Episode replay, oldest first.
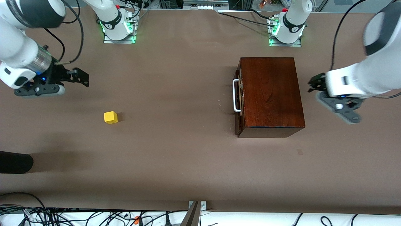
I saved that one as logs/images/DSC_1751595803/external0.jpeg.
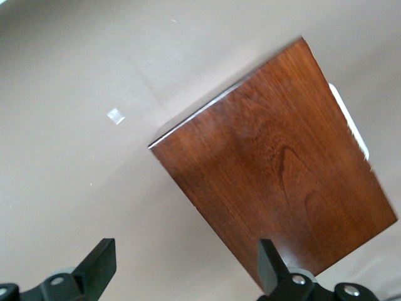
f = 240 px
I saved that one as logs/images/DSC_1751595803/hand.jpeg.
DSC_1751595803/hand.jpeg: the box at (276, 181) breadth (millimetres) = 248
